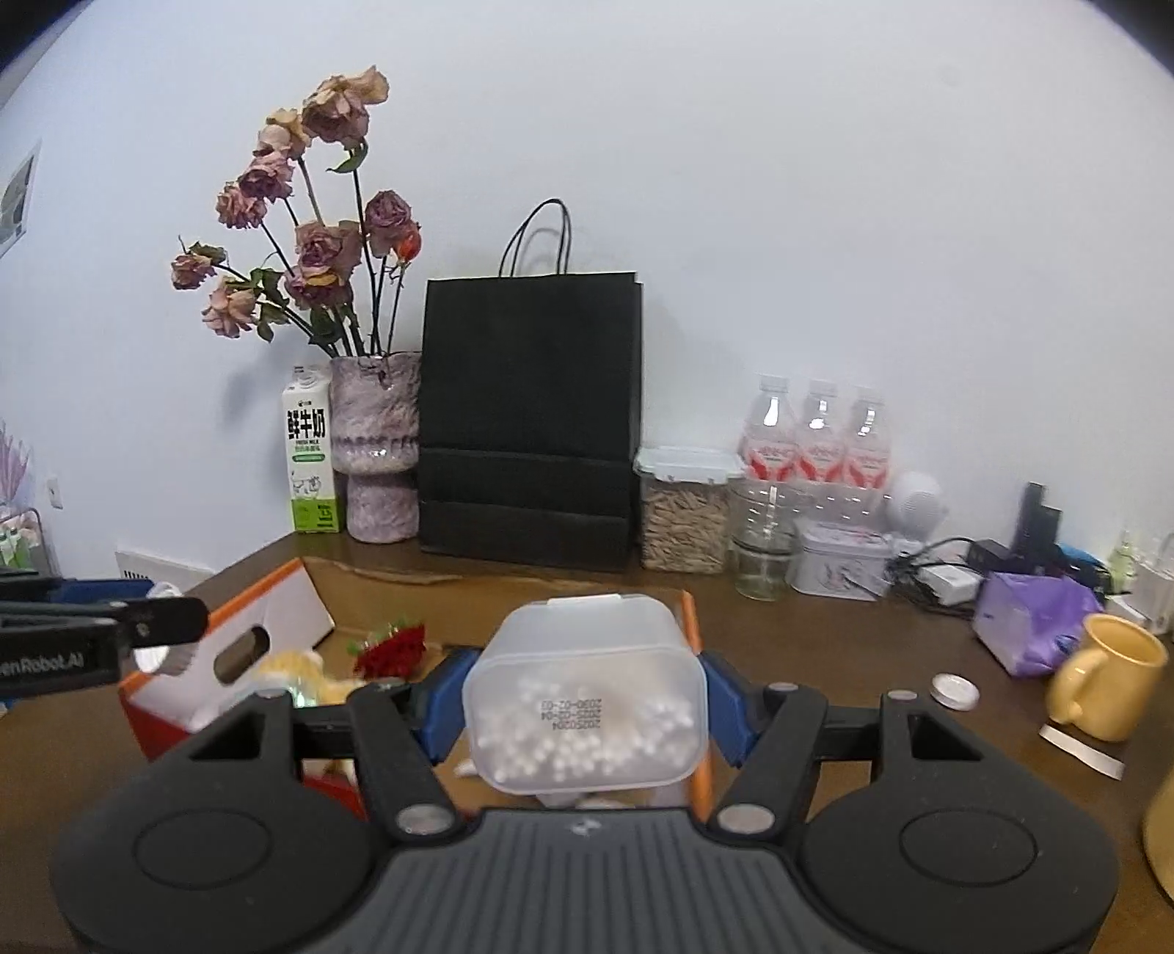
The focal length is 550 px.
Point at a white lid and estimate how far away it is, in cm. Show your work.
Position in the image: (679, 465)
Opposite edges: (636, 461), (742, 469)
Size in the image = sqrt((742 - 636)**2 + (469 - 461)**2) = 106 px
True size ~ 11.7 cm
Depth = focal length * true size / size in the image = 550 * 11.7 / 106 = 60.7 cm
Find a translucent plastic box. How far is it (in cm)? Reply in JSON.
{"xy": [585, 693], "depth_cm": 10.5}
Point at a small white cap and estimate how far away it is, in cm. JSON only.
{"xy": [952, 690], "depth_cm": 35.8}
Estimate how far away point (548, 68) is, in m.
0.536
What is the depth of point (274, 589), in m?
0.385
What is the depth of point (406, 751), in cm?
7.2
